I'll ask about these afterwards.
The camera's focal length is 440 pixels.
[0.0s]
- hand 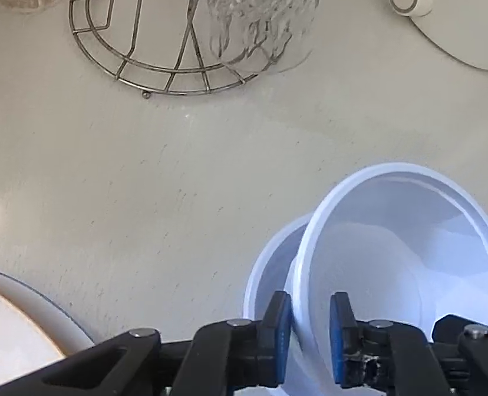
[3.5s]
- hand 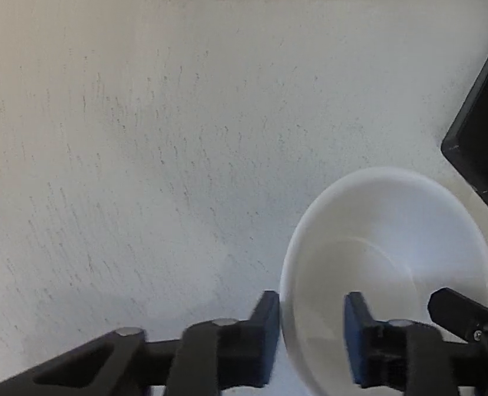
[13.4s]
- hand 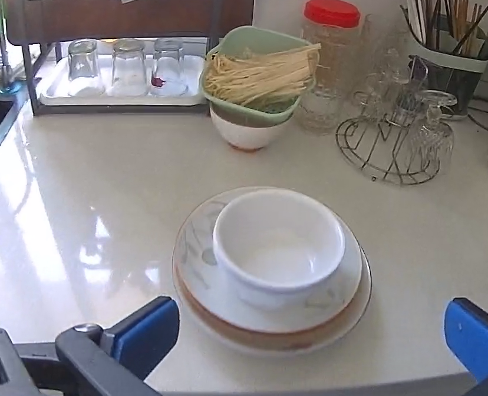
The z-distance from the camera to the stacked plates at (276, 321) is 14.7 inches.
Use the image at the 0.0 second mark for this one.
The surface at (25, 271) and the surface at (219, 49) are 7.7 inches apart.
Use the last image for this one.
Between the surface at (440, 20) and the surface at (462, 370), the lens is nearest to the surface at (462, 370).
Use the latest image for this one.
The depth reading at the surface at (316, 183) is 23.0 inches.
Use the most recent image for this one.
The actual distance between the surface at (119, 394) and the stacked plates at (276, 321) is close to 12.4 inches.
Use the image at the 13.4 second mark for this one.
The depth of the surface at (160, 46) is 26.2 inches.
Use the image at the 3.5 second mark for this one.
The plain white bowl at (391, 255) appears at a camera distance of 8.1 inches.
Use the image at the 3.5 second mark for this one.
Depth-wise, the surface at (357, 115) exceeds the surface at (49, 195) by 2.6 inches.
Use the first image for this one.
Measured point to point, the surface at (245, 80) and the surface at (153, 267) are 5.5 inches apart.
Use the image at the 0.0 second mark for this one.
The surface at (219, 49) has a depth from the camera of 11.9 inches.
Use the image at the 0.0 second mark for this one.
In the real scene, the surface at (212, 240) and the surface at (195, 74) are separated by 4.5 inches, point to point.
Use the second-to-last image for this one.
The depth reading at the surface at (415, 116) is 10.3 inches.
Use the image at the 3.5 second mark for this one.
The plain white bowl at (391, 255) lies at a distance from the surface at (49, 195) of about 6.3 inches.
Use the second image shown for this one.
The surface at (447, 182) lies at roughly 10.1 inches from the camera.
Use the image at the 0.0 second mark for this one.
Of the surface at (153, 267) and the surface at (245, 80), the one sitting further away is the surface at (245, 80).
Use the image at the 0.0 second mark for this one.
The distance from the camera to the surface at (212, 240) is 10.2 inches.
